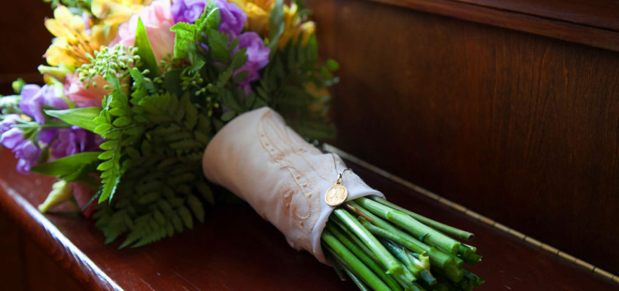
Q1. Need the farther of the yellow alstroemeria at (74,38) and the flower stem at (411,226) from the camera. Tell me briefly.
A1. It's the yellow alstroemeria.

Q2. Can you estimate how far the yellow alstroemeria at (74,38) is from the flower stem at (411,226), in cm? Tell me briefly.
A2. Looks like 34.5 centimeters.

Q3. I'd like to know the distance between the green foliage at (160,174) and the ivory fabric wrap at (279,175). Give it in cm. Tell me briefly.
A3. 12.6 centimeters or so.

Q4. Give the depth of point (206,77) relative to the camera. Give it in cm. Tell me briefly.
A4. 73.0 centimeters, roughly.

